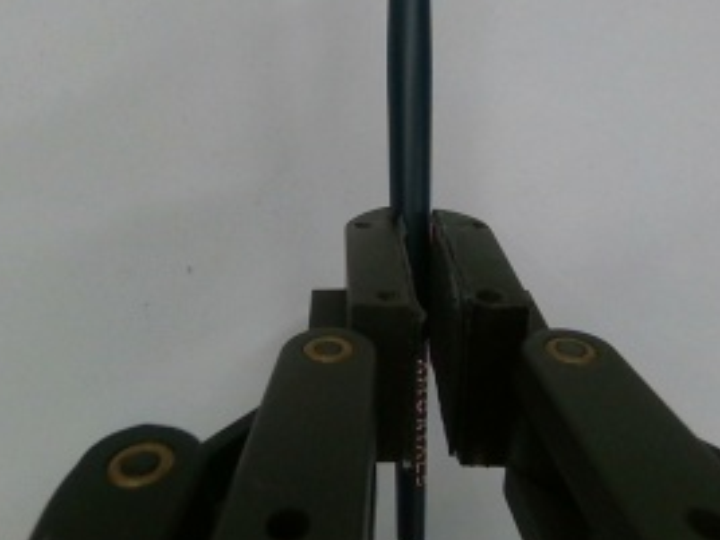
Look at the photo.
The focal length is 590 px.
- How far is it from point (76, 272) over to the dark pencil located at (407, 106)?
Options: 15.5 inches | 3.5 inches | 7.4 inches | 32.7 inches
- 3.5 inches
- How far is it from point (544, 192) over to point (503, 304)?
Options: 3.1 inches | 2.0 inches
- 3.1 inches
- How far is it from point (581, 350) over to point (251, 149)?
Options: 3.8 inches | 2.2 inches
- 3.8 inches
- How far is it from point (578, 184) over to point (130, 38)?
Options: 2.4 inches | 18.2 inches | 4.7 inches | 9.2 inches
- 4.7 inches
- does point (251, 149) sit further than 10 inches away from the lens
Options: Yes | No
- No
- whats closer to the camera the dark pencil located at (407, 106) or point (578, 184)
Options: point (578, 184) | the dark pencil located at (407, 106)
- the dark pencil located at (407, 106)
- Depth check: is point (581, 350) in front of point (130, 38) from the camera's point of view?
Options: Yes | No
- Yes
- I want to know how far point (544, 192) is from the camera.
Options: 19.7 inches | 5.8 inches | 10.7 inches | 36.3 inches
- 5.8 inches
